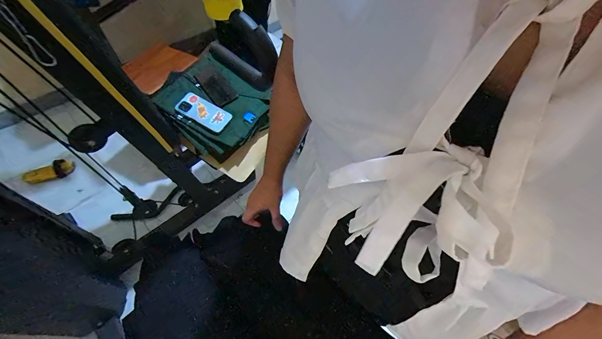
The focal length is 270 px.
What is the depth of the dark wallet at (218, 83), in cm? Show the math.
Edges: (202, 68), (230, 103)
True size across the line of sight ≈ 15.4 cm
Size in the image = √((230 − 202)² + (103 − 68)²) = 45 px
Depth = focal length × true size / size in the image = 270 × 15.4 / 45 = 92.4 cm
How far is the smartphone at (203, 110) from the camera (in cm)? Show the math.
Edges: (180, 100), (226, 125)
True size across the line of sight ≈ 16.5 cm
Size in the image = √((226 − 180)² + (125 − 100)²) = 52 px
Depth = focal length × true size / size in the image = 270 × 16.5 / 52 = 85.7 cm
